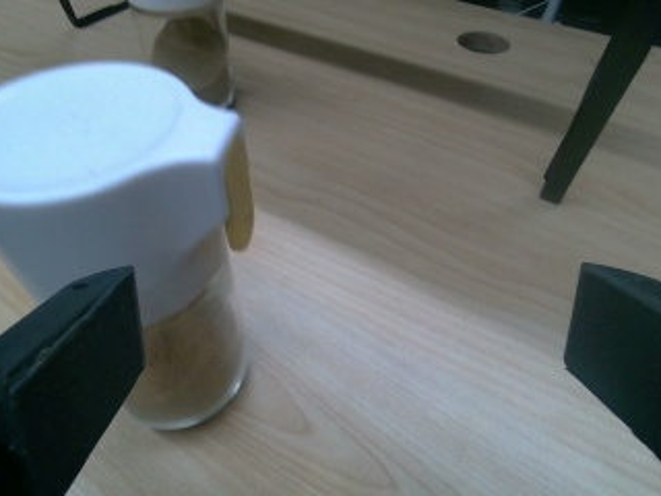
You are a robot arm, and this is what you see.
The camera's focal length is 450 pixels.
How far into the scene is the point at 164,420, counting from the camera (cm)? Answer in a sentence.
In this image, the depth of the point at 164,420 is roughly 18.8cm.

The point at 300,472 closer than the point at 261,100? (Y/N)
Y

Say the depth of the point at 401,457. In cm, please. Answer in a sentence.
The depth of the point at 401,457 is 19.6cm.

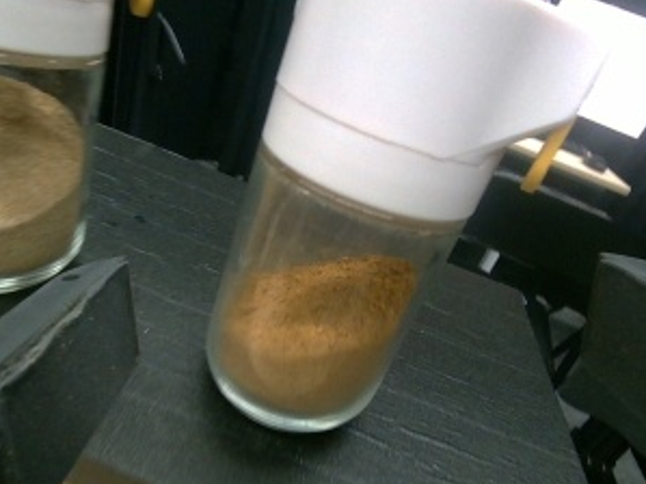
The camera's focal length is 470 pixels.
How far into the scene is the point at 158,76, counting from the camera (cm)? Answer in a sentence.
In this image, the depth of the point at 158,76 is roughly 180.8cm.

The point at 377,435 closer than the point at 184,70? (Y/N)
Y

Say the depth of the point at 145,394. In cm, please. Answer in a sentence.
The depth of the point at 145,394 is 21.1cm.

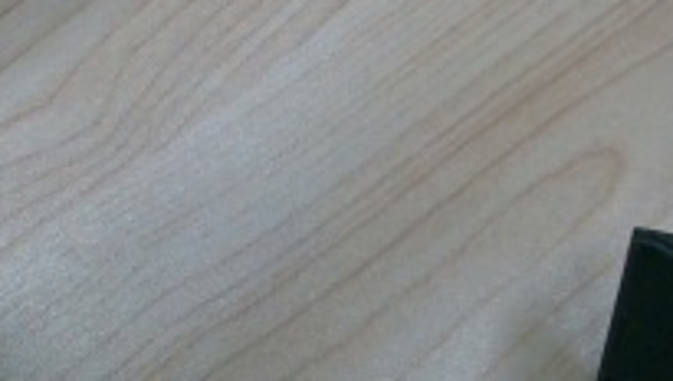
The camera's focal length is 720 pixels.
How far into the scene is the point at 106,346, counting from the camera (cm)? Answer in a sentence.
In this image, the depth of the point at 106,346 is roughly 11.4cm.

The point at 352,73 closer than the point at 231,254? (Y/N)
N

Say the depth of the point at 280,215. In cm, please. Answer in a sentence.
The depth of the point at 280,215 is 13.2cm.

